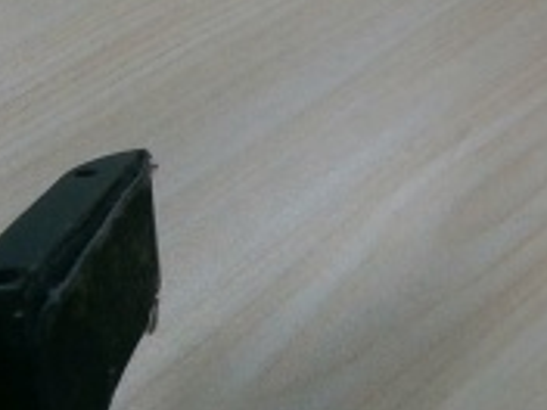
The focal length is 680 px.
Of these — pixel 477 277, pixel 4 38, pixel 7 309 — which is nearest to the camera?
pixel 7 309

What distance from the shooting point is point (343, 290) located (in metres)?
0.135

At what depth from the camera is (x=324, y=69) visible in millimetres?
159

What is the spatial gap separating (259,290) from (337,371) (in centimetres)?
2.1

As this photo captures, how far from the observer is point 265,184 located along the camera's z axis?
0.146 m

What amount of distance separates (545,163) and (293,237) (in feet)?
0.199

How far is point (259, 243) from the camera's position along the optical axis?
14.0 centimetres

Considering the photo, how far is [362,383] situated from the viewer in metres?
0.127

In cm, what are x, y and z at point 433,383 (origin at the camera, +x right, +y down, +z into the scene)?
(3.0, 3.3, 12.7)

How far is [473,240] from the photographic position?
140 mm

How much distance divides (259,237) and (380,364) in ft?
0.114

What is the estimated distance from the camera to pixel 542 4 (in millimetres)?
171

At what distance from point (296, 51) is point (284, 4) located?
0.016 metres

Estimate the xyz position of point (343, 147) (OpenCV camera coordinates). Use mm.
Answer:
(16, -13, 150)

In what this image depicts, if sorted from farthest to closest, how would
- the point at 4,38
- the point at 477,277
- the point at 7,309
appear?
the point at 4,38, the point at 477,277, the point at 7,309

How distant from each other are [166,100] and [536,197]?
86 mm

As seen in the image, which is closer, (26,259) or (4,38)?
(26,259)

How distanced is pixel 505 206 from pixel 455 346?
0.034 metres

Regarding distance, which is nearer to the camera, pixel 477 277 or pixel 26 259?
pixel 26 259

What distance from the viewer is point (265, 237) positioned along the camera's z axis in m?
0.140

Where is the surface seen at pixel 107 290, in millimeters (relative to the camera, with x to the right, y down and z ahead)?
(-19, 10, 82)

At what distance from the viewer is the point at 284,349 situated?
0.426 ft

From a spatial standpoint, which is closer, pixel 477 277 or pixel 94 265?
pixel 94 265
